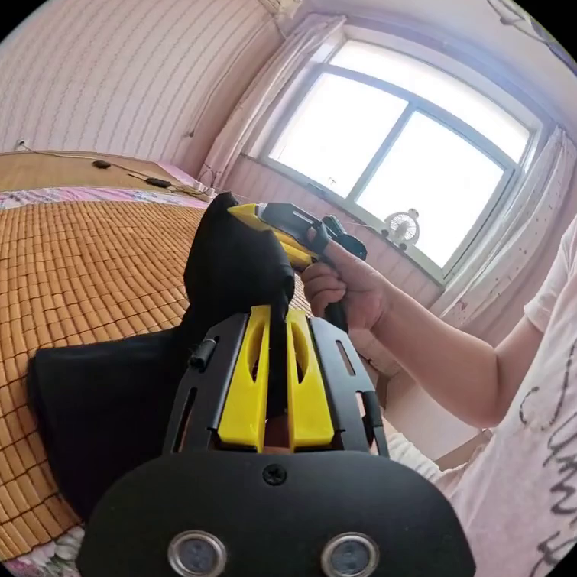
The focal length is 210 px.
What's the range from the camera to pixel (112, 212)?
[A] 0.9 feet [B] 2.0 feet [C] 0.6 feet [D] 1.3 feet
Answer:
B
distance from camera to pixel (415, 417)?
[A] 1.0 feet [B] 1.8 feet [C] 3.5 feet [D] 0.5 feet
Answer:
C
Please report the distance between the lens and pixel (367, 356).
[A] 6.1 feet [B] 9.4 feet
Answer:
A
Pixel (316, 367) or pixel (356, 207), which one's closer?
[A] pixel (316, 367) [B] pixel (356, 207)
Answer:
A
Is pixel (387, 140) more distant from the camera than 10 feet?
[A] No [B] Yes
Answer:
A
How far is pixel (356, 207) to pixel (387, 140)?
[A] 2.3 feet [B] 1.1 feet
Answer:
A
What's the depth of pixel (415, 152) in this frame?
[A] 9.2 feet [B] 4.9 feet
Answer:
B
